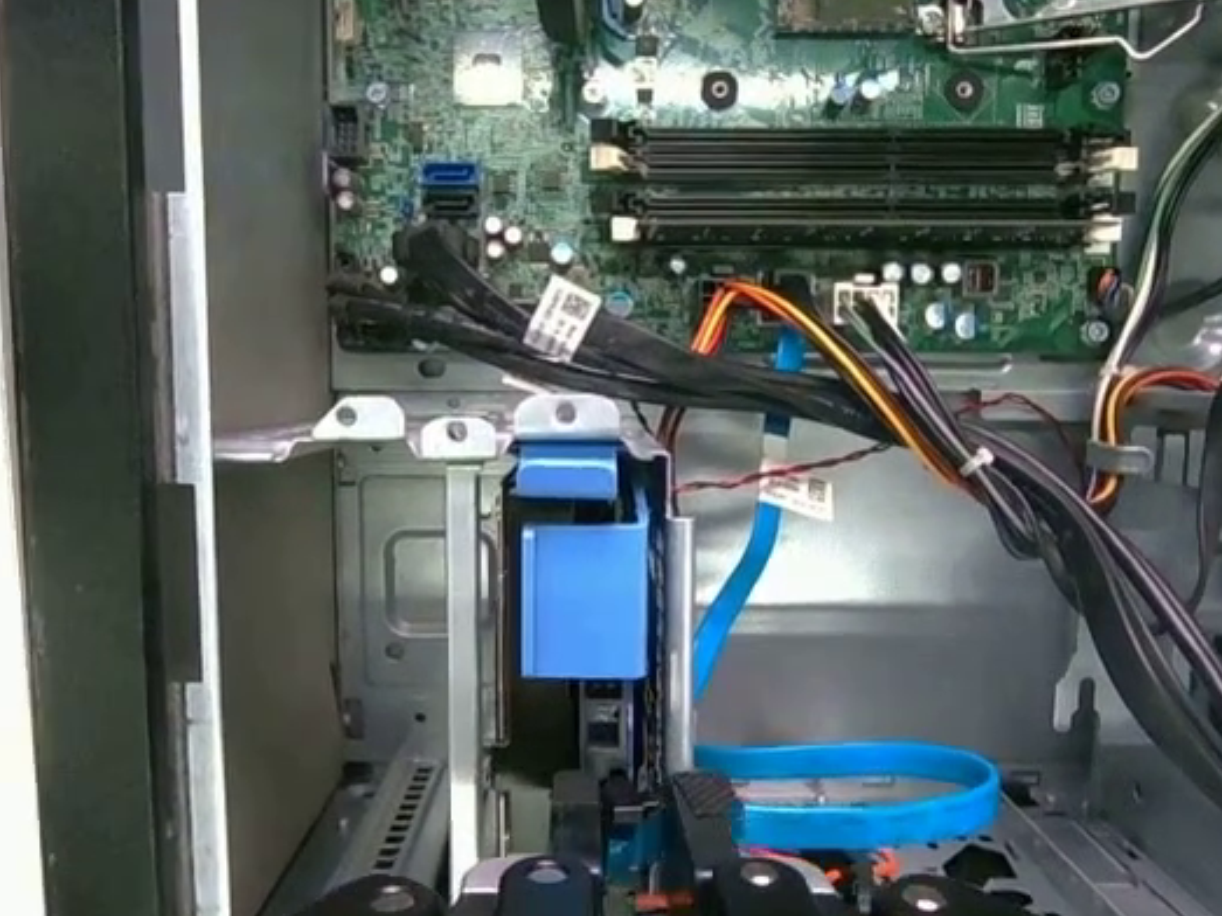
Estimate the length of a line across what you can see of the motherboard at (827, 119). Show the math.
Real size ≈ 24.3 cm
Endpoints: (328, 114), (1122, 122)
Size in the image = √((1122 - 328)² + (122 - 114)²) = 794 px
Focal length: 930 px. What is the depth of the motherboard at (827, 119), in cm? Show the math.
Distance from the camera = focal length × real size / size in the image = 930 × 24.3 / 794 = 28.5 cm
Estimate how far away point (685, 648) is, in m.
0.168
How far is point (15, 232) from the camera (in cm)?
13.5
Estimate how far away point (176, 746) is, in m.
0.147
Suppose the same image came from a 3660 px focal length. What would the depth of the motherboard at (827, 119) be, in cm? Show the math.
Distance from the camera = focal length × real size / size in the image = 3660 × 24.3 / 794 = 112.0 cm
